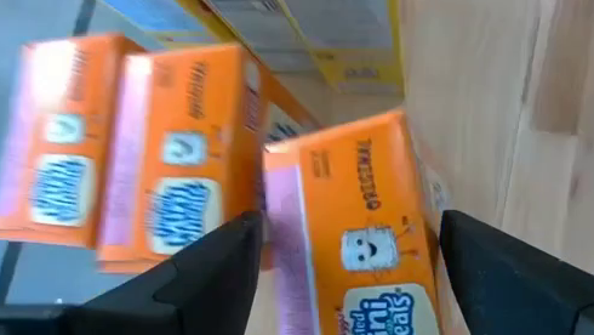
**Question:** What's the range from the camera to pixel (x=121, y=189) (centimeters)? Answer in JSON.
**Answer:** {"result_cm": 11.4}

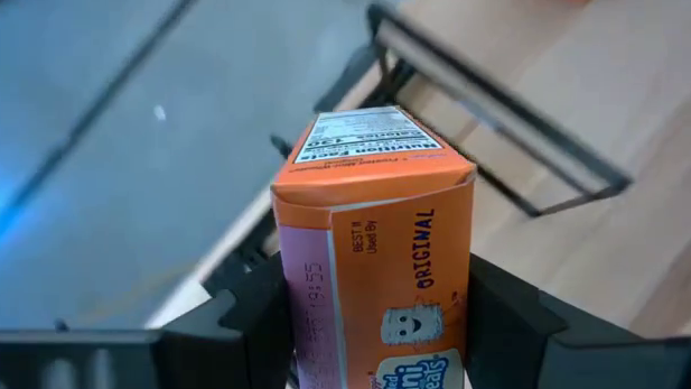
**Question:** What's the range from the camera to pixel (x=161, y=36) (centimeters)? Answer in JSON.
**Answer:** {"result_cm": 156.9}

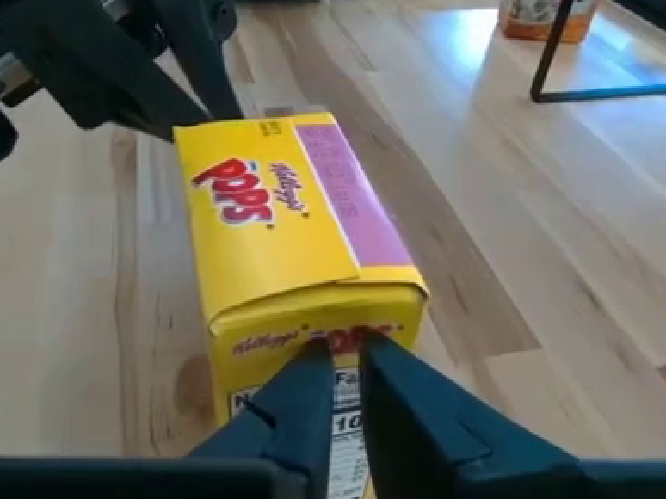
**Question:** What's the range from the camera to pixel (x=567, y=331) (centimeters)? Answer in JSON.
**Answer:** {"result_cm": 26.4}

